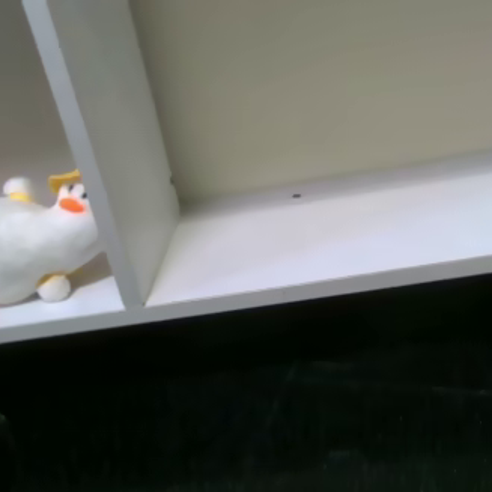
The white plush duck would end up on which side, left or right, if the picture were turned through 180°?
right
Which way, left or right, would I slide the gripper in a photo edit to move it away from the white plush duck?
right
